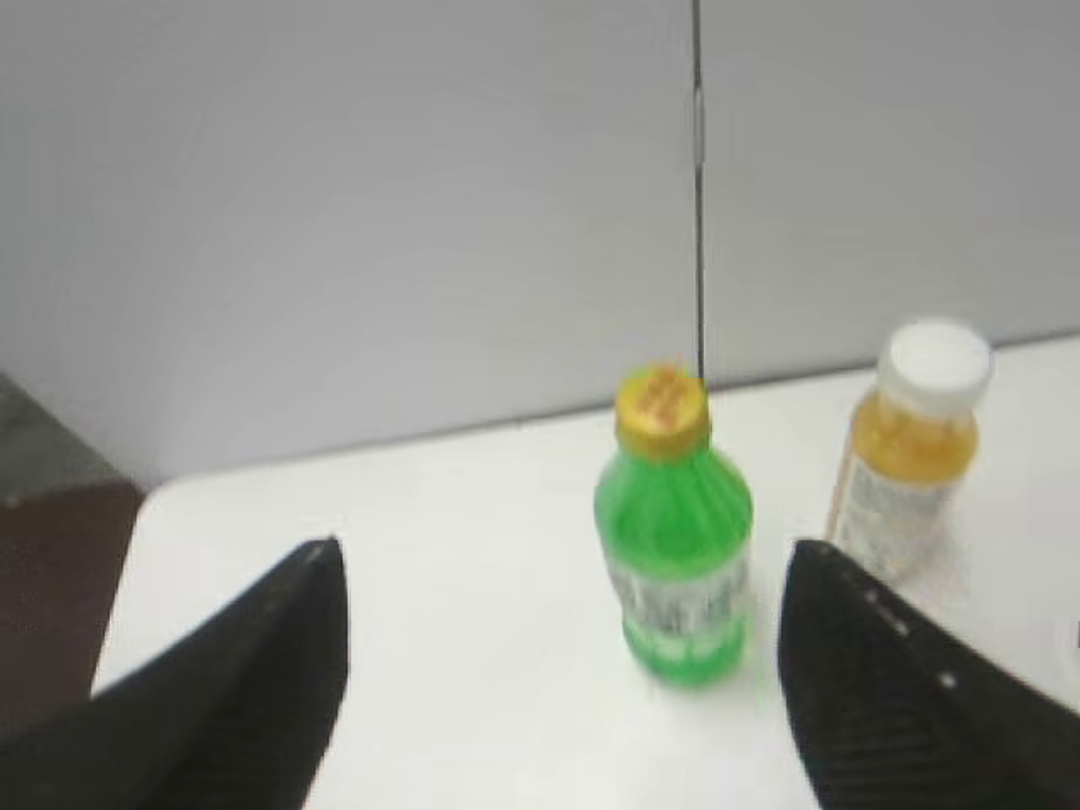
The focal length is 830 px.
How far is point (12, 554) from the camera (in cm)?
89.6
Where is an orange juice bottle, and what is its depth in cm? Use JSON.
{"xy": [908, 453], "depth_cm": 35.8}
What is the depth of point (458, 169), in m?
0.401
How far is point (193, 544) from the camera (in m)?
0.568
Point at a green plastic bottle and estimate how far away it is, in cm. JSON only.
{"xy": [675, 534], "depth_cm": 30.8}
